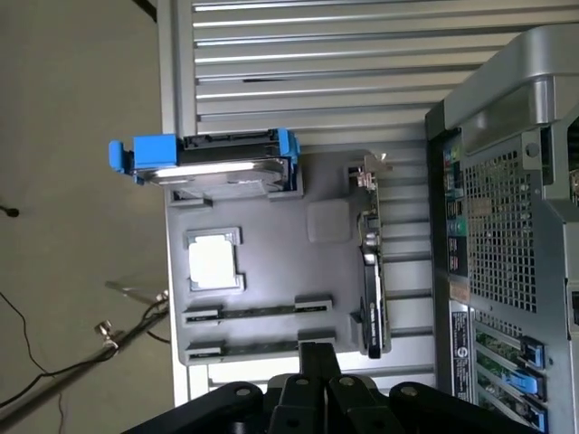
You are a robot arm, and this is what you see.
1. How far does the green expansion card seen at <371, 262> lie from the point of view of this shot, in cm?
28.9
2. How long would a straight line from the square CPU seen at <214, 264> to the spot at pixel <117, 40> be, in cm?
124.5
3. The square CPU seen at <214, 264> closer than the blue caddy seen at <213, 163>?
No.
